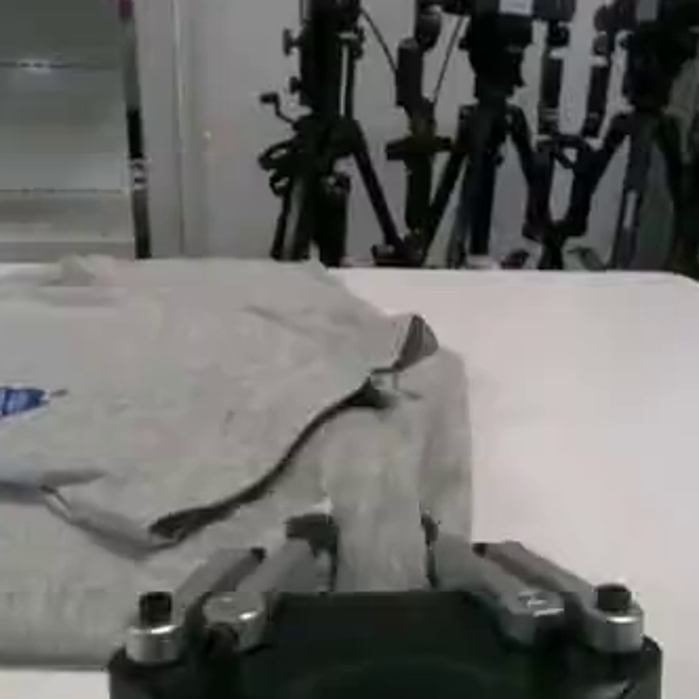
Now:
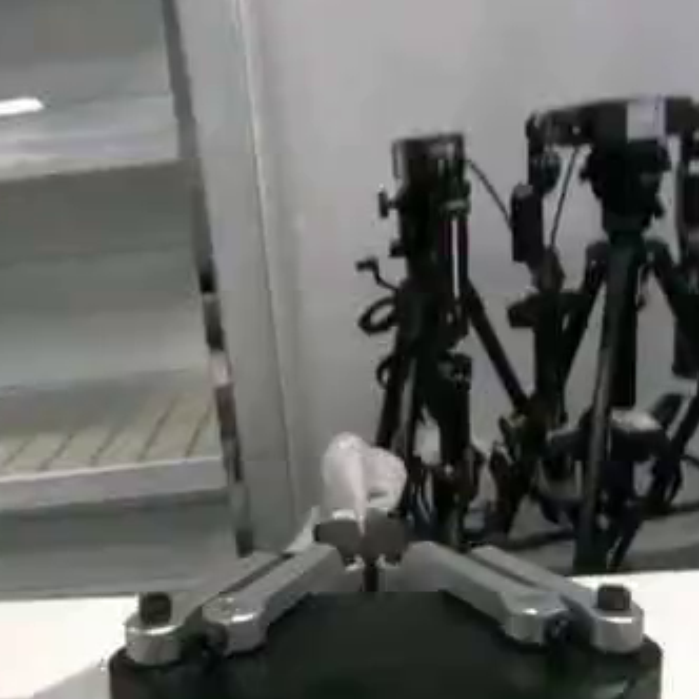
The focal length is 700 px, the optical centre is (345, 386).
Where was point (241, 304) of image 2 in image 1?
[150, 129]
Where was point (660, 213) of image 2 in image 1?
[521, 84]
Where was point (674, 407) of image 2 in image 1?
[522, 260]
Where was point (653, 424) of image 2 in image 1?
[504, 269]
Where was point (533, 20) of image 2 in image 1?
out of view
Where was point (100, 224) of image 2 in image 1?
[17, 28]
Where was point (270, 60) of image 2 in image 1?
out of view
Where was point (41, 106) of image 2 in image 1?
out of view
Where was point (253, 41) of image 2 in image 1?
out of view
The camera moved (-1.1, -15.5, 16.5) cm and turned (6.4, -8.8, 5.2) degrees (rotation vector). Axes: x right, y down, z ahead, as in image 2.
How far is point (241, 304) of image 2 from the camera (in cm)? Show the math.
Same point in image 1: (150, 129)
Lens distortion: small
Without the rotation = (150, 129) rotated by (-6.4, 8.8, -5.2) degrees = (249, 234)
Parallax in y = 234 - 304 = -70 px
Pixels from centre = 234 - 386 = -152 px
Depth = (focal length * move down - pixels from centre * move ahead) / parallax = (700 * (-15.5) - (-152) * 16.5) / (-70) = (-10850 - (-2508)) / (-70) = -8342 / (-70) = 119.2 cm
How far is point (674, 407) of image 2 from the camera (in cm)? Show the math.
Same point in image 1: (522, 260)
Lens distortion: small
Without the rotation = (522, 260) rotated by (-6.4, 8.8, -5.2) degrees = (629, 314)
Parallax in y = 314 - 407 = -93 px
Pixels from centre = 314 - 386 = -72 px
Depth = (focal length * move down - pixels from centre * move ahead) / parallax = (700 * (-15.5) - (-72) * 16.5) / (-93) = (-10850 - (-1188)) / (-93) = -9662 / (-93) = 103.9 cm
